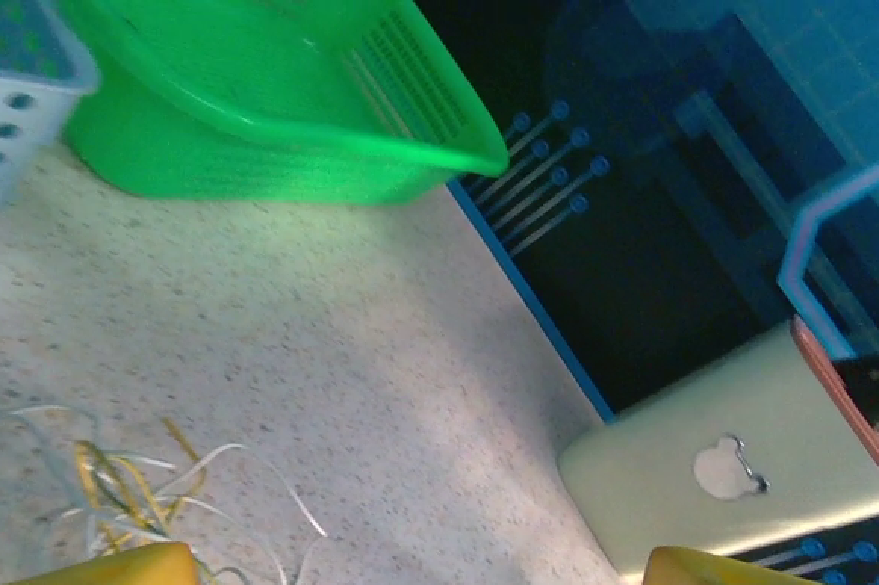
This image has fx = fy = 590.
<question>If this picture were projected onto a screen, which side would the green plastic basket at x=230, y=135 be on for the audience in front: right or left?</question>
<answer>left</answer>
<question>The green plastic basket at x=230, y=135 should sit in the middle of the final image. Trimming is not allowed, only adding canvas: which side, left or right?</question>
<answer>left</answer>
